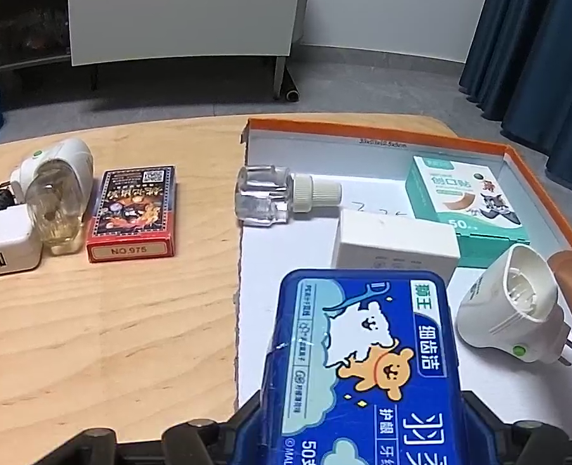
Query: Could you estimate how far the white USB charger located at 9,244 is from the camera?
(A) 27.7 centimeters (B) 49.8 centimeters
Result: A
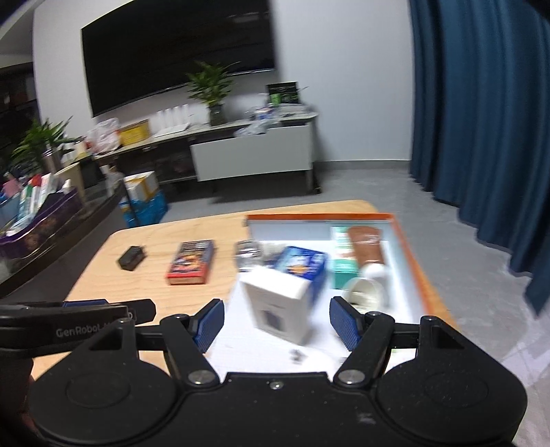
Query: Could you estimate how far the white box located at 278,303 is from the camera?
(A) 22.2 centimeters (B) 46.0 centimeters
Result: A
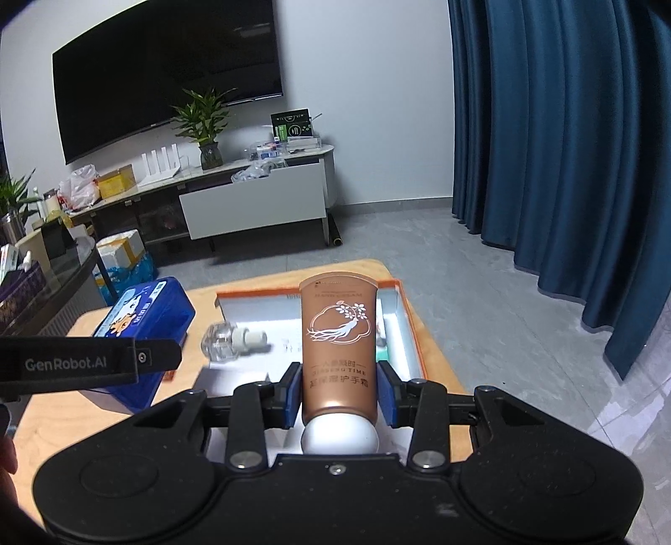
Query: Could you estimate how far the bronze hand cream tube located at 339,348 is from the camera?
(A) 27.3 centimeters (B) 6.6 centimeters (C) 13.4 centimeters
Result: C
